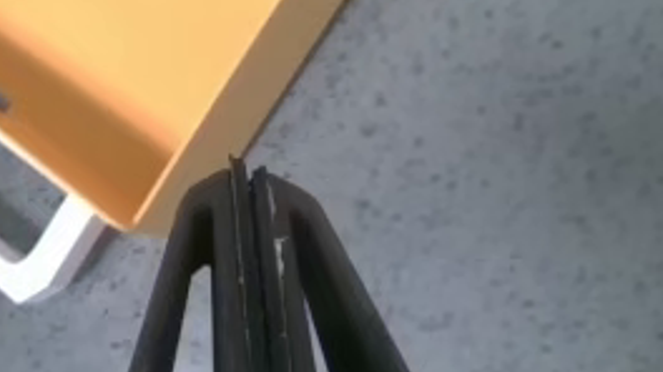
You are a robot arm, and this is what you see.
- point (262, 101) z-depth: 324 mm.
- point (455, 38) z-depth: 336 mm.
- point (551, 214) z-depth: 320 mm.
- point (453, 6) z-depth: 338 mm.
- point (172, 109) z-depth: 351 mm.
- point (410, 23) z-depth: 340 mm.
